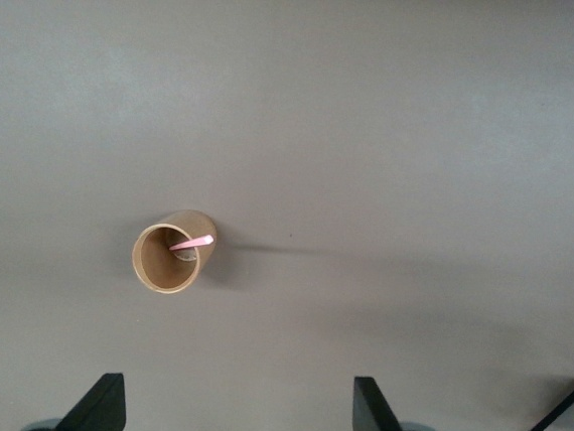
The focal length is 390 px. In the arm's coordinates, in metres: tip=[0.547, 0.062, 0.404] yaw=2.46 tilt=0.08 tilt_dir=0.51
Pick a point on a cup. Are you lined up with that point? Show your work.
Cup: pixel (166, 271)
Spot straight below the gripper: (266, 230)
Offset right in the image: about -0.126 m
Offset up in the image: about -0.040 m
Image right, in the arm's axes = (cos(yaw), sin(yaw)) = (cos(2.46), sin(2.46)) = (-0.777, 0.630)
Image up, in the arm's axes = (-sin(yaw), cos(yaw)) = (-0.630, -0.777)
Move = offset right * image right + offset up * image up = -0.126 * (-0.777, 0.630) + (-0.040) * (-0.630, -0.777) = (0.123, -0.048) m
Goal = tip + move = (0.547, 0.062) + (0.123, -0.048) = (0.670, 0.014) m
Length of the move = sqrt(0.123^2 + (-0.048)^2) = 0.132 m
Lined up (within 0.02 m)? 0.132 >= 0.02, so no
